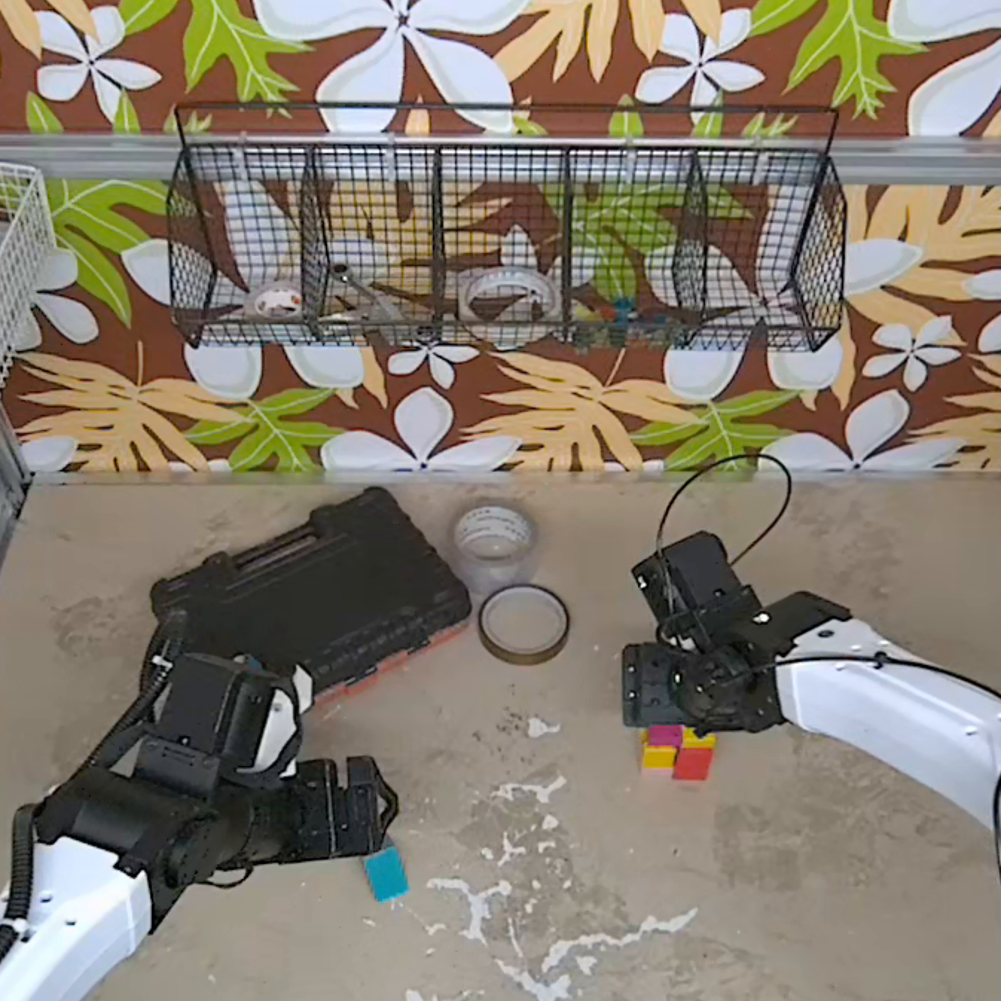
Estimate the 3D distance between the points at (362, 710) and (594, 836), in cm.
24.8
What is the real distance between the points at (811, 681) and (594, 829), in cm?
36.4
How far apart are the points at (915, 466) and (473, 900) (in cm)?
73.8
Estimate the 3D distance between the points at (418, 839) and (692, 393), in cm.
56.6
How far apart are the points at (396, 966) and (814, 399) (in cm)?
73.7
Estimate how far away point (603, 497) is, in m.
1.225
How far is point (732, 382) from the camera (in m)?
1.170
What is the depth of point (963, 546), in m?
1.177
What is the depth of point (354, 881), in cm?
92.6
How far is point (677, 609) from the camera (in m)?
0.770
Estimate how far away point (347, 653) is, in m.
1.011
